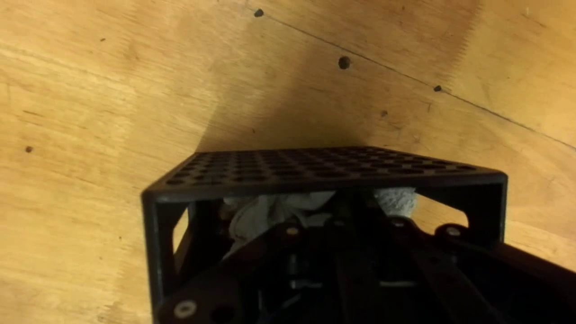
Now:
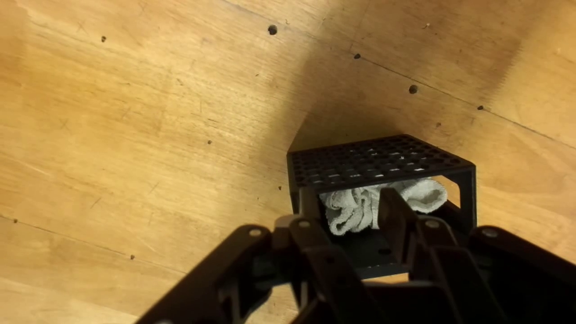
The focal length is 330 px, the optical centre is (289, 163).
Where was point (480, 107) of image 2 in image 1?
[437, 87]
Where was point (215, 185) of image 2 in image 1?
[43, 220]
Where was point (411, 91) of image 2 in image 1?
[342, 65]
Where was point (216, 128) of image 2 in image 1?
[39, 125]
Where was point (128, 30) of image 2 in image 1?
out of view
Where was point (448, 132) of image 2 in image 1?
[399, 124]
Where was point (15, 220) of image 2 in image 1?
out of view
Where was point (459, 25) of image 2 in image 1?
out of view
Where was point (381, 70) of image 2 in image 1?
[296, 35]
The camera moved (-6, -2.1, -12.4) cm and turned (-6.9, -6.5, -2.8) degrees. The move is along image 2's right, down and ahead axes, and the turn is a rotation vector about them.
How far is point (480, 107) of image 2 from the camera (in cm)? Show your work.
Match in image 1: (437, 87)
Lens distortion: small
Corrected for the turn = (437, 87) rotated by (6.9, 6.5, 2.8) degrees = (496, 47)
Shift in y = 47 - 107 = -60 px
Pixels from centre = 47 - 163 = -116 px
Depth = (focal length * move down - pixels from centre * move ahead) / shift = (330 * (-2.1) - (-116) * (-12.4)) / (-60) = (-693 - 1438.4) / (-60) = -2131.4 / (-60) = 35.5 cm
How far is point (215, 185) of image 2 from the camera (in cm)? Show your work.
Match in image 1: (43, 220)
Lens distortion: small
Corrected for the turn = (43, 220) rotated by (6.9, 6.5, 2.8) degrees = (98, 167)
Shift in x = 98 - 215 = -117 px
Pixels from centre = 98 - 289 = -191 px
Depth = (focal length * move right - pixels from centre * move ahead) / shift = (330 * (-6) - (-191) * (-12.4)) / (-117) = (-1980 - 2368.4) / (-117) = -4348.4 / (-117) = 37.2 cm
